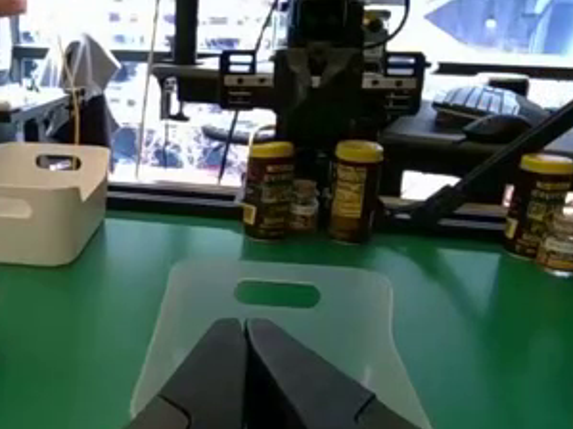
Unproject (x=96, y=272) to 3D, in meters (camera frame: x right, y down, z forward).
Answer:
(-0.180, 0.056, 0.569)

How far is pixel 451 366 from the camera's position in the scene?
47.7cm

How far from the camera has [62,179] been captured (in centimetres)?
71.1

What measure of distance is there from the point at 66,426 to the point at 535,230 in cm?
54.2

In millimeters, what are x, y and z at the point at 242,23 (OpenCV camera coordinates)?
(-243, -997, 3306)

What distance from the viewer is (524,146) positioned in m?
0.748

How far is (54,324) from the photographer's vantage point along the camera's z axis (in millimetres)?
467

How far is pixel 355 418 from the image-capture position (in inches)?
2.77

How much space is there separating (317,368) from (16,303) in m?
0.471

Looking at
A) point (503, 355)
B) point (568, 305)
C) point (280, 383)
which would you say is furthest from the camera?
point (568, 305)

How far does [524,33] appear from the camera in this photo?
11.431ft

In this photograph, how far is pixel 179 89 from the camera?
115.8 centimetres

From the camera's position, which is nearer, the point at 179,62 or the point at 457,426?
the point at 457,426

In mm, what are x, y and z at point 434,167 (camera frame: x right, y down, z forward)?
(227, -73, 1056)

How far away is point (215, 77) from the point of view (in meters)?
1.146

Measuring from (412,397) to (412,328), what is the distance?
209 mm

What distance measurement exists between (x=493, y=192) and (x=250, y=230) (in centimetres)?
33.0

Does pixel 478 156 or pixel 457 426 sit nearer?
pixel 457 426

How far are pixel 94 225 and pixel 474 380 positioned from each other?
398mm

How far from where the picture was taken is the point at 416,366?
47.1cm

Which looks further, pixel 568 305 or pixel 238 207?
pixel 238 207

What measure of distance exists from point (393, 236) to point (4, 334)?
1.498 feet

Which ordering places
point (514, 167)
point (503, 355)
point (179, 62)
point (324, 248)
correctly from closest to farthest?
point (503, 355)
point (324, 248)
point (514, 167)
point (179, 62)
